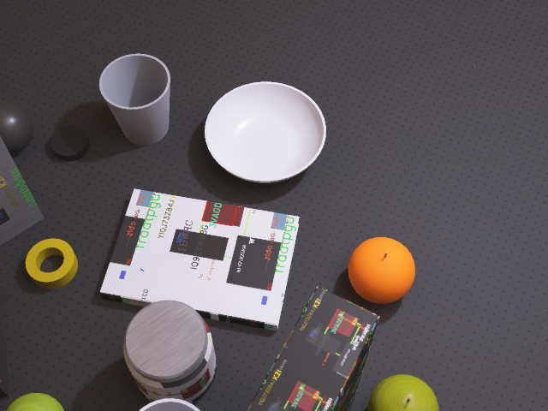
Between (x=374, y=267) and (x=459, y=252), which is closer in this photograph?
(x=374, y=267)

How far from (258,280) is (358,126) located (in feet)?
0.850

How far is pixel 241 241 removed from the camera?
0.892m

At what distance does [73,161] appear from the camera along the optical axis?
96.9 cm

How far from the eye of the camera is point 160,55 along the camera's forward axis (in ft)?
3.461

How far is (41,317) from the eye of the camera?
2.838 ft

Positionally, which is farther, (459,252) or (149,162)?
(149,162)

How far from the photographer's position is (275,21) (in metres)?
1.085

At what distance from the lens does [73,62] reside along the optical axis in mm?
1048

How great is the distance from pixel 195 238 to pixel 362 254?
0.643ft

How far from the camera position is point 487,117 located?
39.44 inches

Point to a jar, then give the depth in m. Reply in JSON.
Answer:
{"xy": [170, 352], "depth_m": 0.745}

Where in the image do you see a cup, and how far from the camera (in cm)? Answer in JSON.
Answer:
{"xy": [138, 90], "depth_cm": 97.9}

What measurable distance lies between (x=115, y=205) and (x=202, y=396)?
0.264 metres

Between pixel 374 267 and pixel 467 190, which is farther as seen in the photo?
pixel 467 190

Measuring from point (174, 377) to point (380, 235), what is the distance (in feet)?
1.027

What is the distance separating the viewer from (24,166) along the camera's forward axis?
965 millimetres

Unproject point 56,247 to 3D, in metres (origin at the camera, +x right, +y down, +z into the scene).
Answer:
(-0.250, 0.048, 0.888)

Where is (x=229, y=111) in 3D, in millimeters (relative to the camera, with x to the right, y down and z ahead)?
(-57, -119, 980)
